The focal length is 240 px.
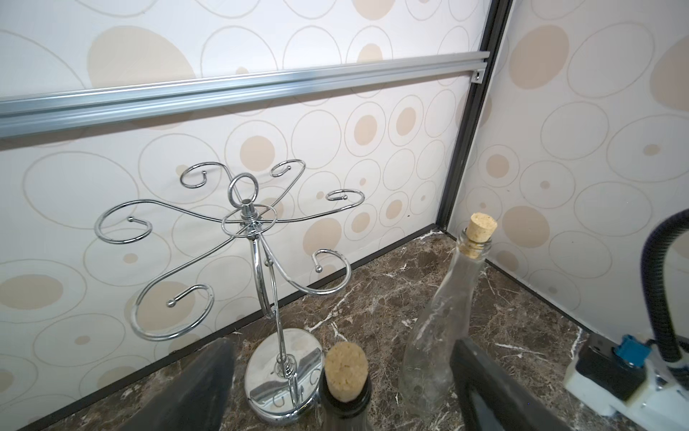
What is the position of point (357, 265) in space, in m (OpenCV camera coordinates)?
(0.041, 0.128, 0.642)

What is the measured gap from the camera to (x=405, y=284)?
0.588m

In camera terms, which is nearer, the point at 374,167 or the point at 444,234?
the point at 374,167

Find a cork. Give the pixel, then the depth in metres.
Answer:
(346,367), 0.122 metres

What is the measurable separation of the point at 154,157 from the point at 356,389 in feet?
1.236

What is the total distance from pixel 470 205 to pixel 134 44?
0.780 metres

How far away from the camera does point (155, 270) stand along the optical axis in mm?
408

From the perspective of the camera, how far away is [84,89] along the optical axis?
0.268 meters

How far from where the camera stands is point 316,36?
36.8 cm

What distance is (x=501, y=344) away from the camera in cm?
47.1

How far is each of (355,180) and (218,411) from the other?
1.614ft

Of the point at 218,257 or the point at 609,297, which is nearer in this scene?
the point at 218,257

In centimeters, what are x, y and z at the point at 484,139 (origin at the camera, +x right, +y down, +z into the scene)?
(37.3, -18.1, 62.9)

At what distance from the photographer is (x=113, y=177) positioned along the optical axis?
321 mm

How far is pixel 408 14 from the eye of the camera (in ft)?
1.407

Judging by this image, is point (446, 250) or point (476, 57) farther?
point (446, 250)

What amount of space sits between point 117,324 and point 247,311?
219 mm

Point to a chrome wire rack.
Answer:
(245, 224)

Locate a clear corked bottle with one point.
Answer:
(443,328)

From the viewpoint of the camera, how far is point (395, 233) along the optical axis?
0.719 m
